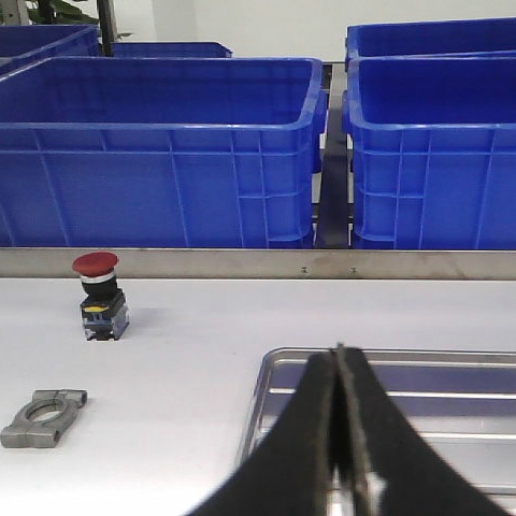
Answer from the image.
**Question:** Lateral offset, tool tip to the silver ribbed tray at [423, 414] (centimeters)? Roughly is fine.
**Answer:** Centering the tool tip on the silver ribbed tray at [423, 414] calls for a sideways translation of 7 centimeters to the right.

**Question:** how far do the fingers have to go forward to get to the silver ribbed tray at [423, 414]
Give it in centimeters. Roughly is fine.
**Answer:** Along the gripper's pointing direction, the silver ribbed tray at [423, 414] lies ahead of the fingertips by 22 centimeters.

